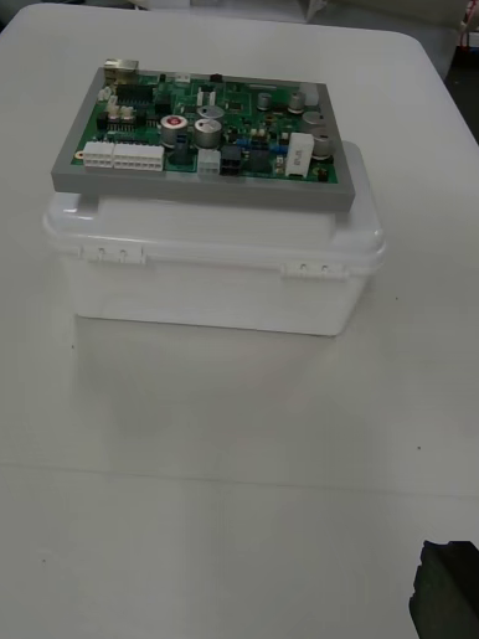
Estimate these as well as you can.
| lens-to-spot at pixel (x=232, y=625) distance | 27.9 cm |
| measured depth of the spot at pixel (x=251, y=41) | 87.7 cm |
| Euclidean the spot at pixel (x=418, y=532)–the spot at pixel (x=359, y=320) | 19.1 cm |
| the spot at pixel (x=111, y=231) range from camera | 33.9 cm |
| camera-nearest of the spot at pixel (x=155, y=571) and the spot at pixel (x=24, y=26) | the spot at pixel (x=155, y=571) |
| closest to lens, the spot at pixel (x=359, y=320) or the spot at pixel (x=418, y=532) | the spot at pixel (x=418, y=532) |
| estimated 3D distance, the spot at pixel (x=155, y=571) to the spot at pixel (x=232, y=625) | 5.6 cm |
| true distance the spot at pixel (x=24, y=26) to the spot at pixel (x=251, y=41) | 39.8 cm |
